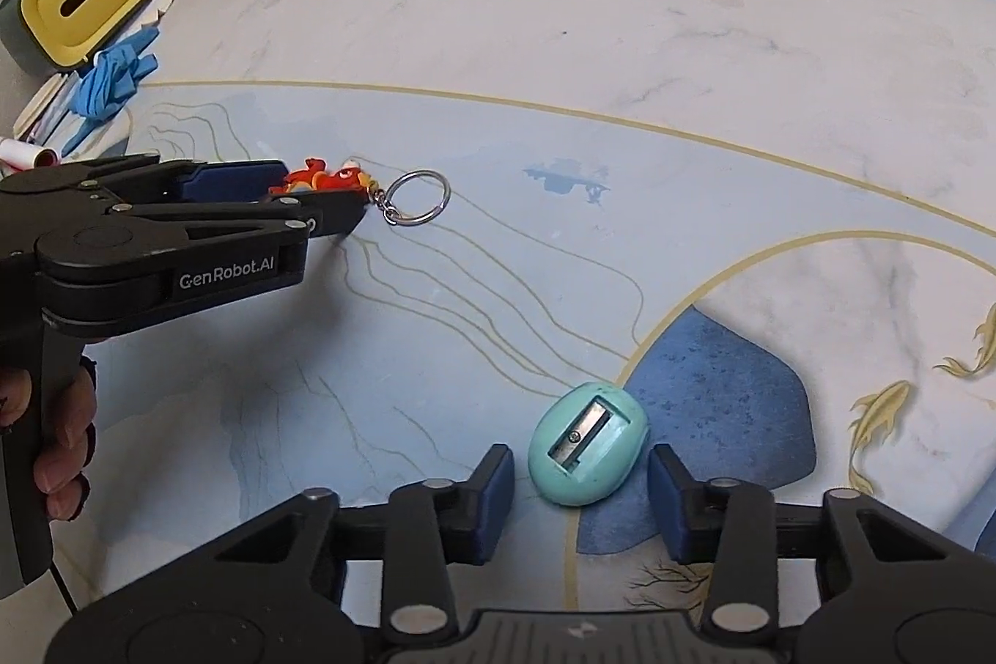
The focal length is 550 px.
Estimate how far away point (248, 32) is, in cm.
31.8
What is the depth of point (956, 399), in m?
0.172
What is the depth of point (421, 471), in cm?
17.4
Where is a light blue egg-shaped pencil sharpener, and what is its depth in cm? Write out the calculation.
Location: (587, 445)
Endpoints: (552, 502), (618, 388)
Apparent size = √((618 − 552)² + (502 − 388)²) = 132 px
Actual size ≈ 3.9 cm
Distance from the camera = focal length × actual size / apparent size = 550 × 3.9 / 132 = 16.2 cm
